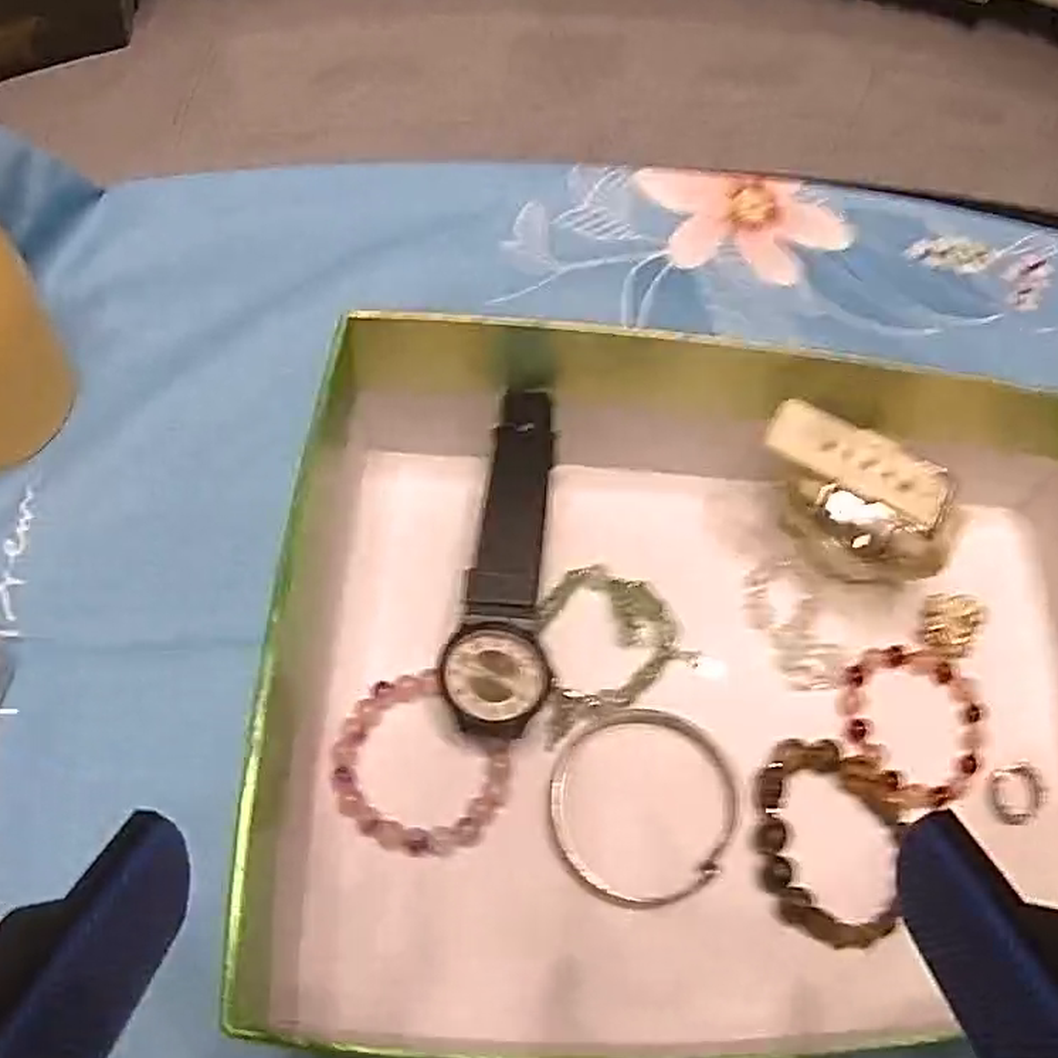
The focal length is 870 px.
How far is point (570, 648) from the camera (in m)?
0.28
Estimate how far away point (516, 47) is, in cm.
128.7
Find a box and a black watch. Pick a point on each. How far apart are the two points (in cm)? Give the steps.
Box: pixel (471, 958), depth ≈ 23.2 cm
Black watch: pixel (495, 675), depth ≈ 24.7 cm
Gap across the image ≈ 8.1 cm
Depth gap = 24.7 - 23.2 = 1.5 cm
Total distance = √(gap across the image² + depth gap²) = √(8.1² + 1.5²) = 8.2 cm
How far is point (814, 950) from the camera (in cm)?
23.9
